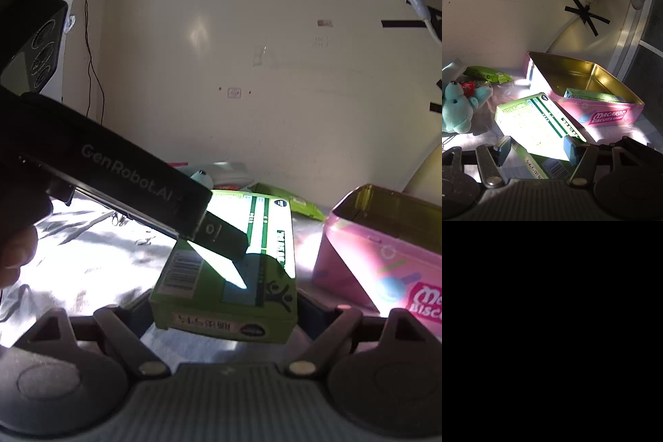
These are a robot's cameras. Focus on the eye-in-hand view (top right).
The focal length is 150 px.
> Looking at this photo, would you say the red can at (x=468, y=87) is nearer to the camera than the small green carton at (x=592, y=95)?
Yes.
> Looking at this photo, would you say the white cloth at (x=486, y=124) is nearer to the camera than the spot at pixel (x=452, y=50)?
Yes.
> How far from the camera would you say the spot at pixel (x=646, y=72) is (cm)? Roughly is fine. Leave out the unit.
56
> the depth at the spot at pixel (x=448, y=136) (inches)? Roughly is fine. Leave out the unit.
7
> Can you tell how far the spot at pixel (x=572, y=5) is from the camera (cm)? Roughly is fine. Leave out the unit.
42
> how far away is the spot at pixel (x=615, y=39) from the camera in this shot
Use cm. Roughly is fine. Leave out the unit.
60
